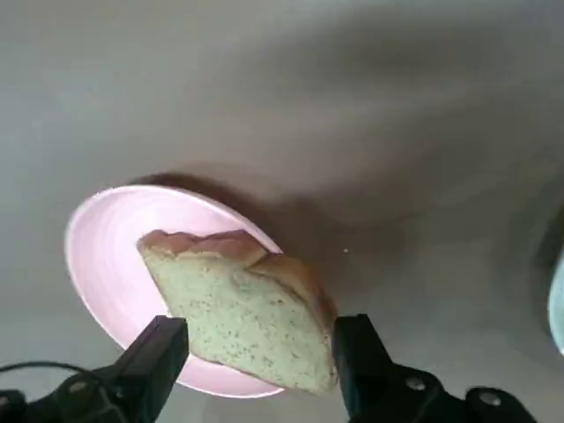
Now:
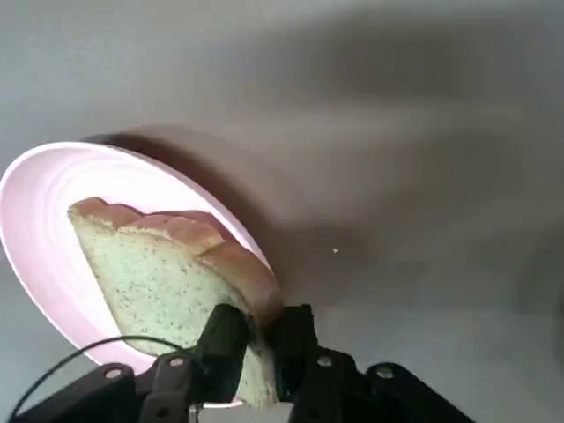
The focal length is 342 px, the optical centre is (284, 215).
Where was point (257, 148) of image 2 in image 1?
[273, 173]
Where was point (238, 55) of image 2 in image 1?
[250, 105]
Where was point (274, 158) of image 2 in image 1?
[287, 179]
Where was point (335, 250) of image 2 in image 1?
[345, 247]
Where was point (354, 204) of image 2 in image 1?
[356, 208]
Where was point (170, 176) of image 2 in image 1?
[208, 204]
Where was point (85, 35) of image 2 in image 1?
[128, 102]
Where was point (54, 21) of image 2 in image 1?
[103, 95]
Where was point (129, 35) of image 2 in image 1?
[164, 99]
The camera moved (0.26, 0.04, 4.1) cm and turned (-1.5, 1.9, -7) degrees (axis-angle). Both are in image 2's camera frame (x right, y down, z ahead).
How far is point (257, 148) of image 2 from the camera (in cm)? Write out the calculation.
Match in image 1: (273, 173)
Lens distortion: small
With the camera's turn undone = (273, 173) rotated by (1.5, -1.9, 7) degrees = (267, 162)
Shift in y = 162 - 148 = 14 px
Pixels from centre = 162 - 215 = -53 px
Depth = (focal length × move down - pixels from centre × move ahead) / shift = (342 × 0.04 - (-53) × 4.1) / 14 = (13.68 - (-217.3)) / 14 = 230.98 / 14 = 16.5 cm
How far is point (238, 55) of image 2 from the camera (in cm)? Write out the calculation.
Match in image 1: (250, 105)
Lens distortion: small
With the camera's turn undone = (250, 105) rotated by (1.5, -1.9, 7) degrees = (253, 91)
Shift in y = 91 - 55 = 36 px
Pixels from centre = 91 - 215 = -124 px
Depth = (focal length × move down - pixels from centre × move ahead) / shift = (342 × 0.04 - (-124) × 4.1) / 36 = (13.68 - (-508.4)) / 36 = 522.08 / 36 = 14.5 cm
